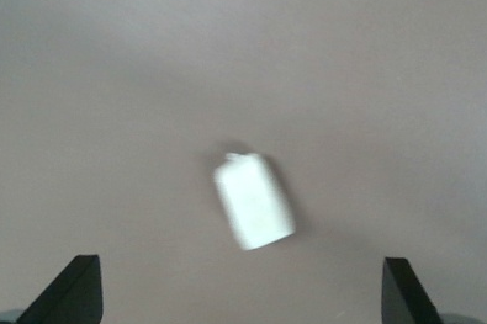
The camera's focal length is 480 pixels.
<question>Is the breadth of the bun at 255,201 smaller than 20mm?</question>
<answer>no</answer>
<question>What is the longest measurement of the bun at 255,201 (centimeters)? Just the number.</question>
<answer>7.5</answer>
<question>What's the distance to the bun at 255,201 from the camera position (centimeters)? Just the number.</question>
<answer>36.5</answer>
